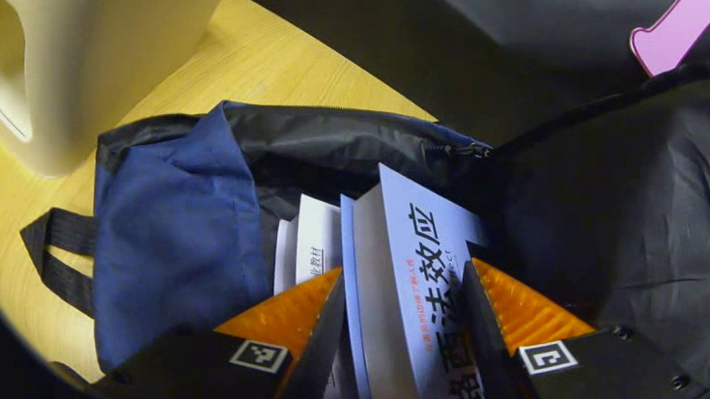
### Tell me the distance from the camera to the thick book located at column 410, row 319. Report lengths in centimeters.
10.8

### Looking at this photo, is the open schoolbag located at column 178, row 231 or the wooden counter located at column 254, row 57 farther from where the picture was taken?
wooden counter

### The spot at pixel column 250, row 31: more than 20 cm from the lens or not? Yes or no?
Yes.

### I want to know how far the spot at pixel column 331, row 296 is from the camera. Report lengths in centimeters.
12.0

